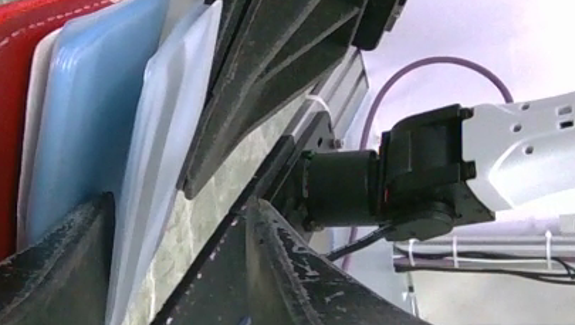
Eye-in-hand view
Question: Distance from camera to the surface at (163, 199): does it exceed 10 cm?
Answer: Yes

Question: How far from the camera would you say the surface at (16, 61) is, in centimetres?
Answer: 10.0

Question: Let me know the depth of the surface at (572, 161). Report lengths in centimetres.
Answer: 40.9

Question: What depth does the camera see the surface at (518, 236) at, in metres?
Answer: 0.815

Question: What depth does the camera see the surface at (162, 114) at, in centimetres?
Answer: 13.4

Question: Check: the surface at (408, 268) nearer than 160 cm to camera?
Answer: Yes

